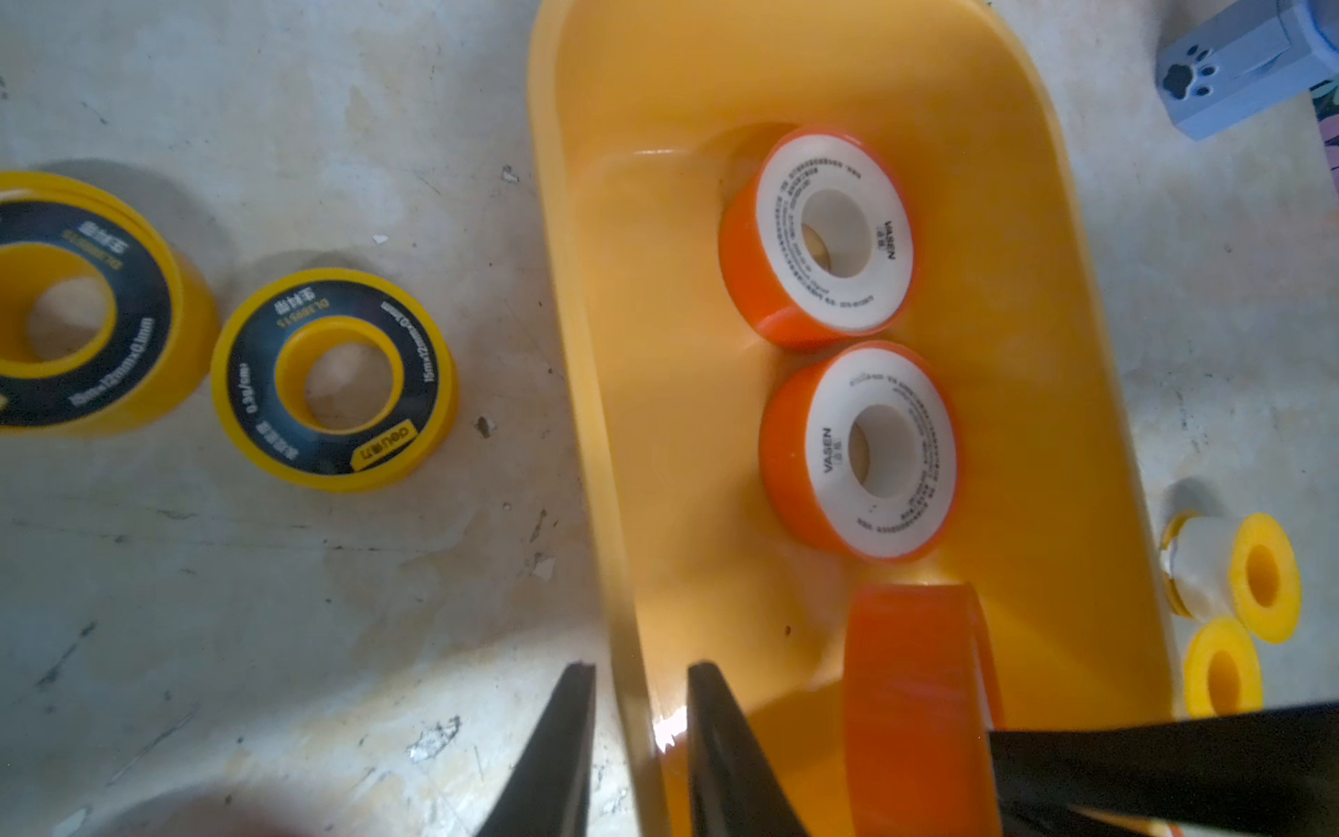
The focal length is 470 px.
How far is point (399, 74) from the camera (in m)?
0.15
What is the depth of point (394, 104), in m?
0.15
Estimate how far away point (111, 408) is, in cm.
10.8
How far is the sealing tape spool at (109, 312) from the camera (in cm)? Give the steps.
Physical span ≈ 5.3 cm
Edge pixels: (109, 194), (109, 433)
Span in pixels = 433 − 194 = 239 px
Depth = focal length × physical span / span in pixels = 470 × 5.3 / 239 = 10.4 cm
